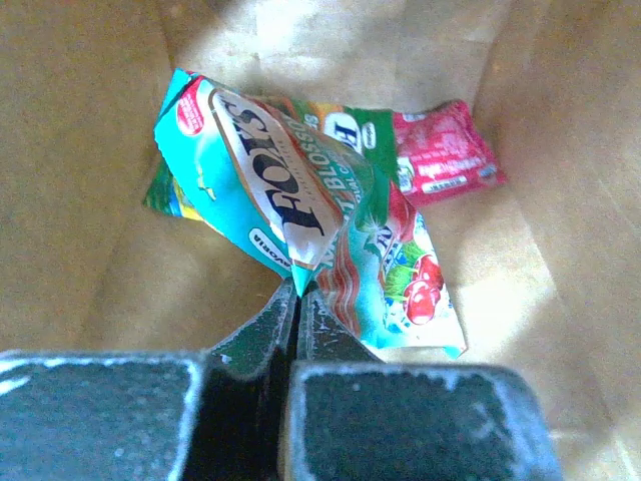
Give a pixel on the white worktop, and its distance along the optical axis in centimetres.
I can't spot any white worktop.

Where in the image can you see a pink pack?
[445, 155]

Distance from the point at [343, 46] to the point at [410, 43]? Reply in plain English.
Around 5.2 cm, point to point.

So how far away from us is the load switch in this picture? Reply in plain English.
I can't find the load switch in this picture.

